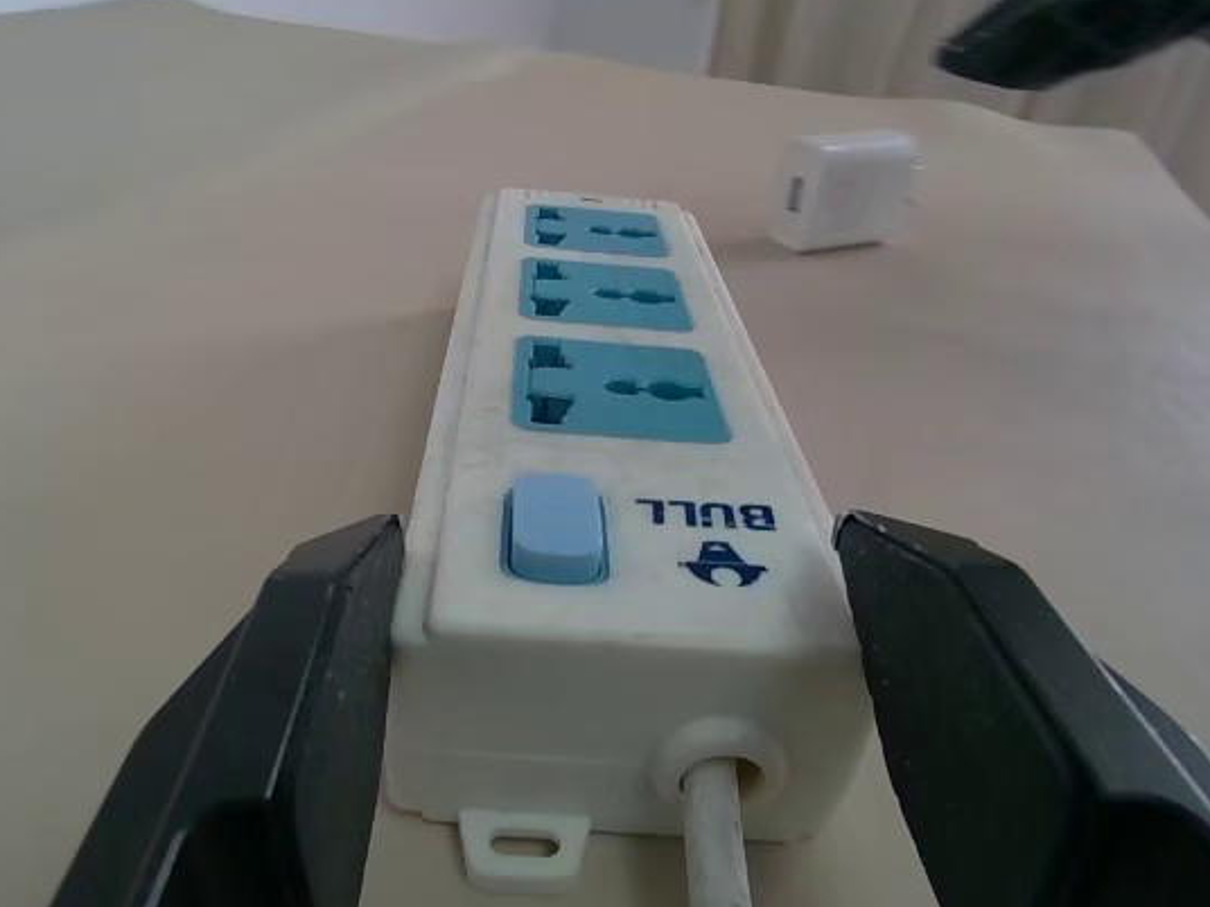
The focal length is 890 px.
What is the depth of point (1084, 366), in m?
0.26
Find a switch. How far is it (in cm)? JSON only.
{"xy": [558, 517], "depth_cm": 10.8}
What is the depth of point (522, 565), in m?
0.10
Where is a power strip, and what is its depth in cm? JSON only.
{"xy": [624, 614], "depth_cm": 10.0}
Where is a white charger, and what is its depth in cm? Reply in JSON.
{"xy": [843, 183], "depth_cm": 30.1}
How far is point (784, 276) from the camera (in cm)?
29.9
